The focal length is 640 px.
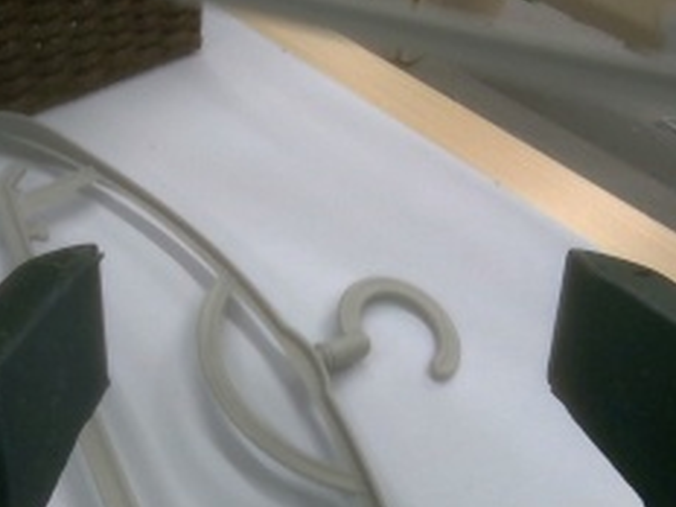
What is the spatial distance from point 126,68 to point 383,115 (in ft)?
0.60

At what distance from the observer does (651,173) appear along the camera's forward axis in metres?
1.80

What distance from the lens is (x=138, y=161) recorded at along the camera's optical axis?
1.219 ft

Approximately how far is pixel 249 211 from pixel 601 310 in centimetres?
28.6

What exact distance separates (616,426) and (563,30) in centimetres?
249.3

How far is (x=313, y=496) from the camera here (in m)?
0.26

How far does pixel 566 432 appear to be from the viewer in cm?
31.0

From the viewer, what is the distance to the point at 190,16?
0.44 meters

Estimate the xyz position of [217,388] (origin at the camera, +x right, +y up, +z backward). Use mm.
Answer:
(-51, -56, -261)

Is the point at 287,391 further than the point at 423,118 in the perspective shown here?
No

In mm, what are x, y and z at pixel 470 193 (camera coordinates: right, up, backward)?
(84, 39, -422)

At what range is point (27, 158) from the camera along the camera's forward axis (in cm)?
35.1

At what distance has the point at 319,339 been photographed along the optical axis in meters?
0.31

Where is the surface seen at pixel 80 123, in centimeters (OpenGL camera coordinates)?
(-16.3, 8.2, -38.3)

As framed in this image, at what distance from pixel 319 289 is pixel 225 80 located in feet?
0.66

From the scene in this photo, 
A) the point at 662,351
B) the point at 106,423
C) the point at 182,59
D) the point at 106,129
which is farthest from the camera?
the point at 182,59

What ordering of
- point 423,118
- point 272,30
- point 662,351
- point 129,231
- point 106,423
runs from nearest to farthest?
point 662,351
point 106,423
point 129,231
point 423,118
point 272,30

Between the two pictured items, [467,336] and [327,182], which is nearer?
[467,336]

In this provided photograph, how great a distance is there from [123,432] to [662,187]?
1.80 meters

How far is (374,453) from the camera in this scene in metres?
0.28

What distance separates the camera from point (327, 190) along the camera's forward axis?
0.39 m

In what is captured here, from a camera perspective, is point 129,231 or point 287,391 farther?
point 129,231

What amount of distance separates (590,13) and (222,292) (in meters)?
1.55
